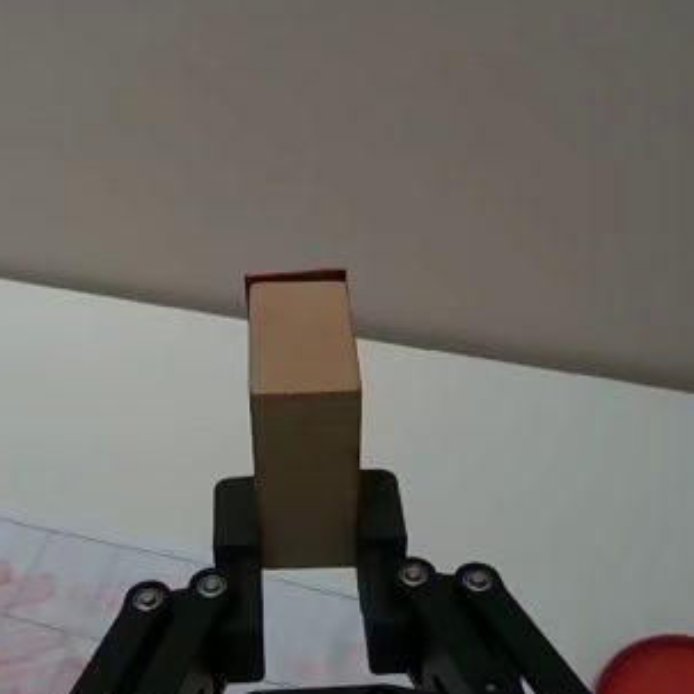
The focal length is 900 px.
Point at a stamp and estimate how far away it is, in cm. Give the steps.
Location: (305, 399)
Edge pixels: (300, 274), (312, 567)
Size in pixels = sqrt((312 - 300)**2 + (567 - 274)**2) = 293 px
True size ~ 5.3 cm
Depth = focal length * true size / size in pixels = 900 * 5.3 / 293 = 16.3 cm
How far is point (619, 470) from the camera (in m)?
0.38
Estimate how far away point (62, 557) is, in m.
0.38
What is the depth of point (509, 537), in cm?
36.4
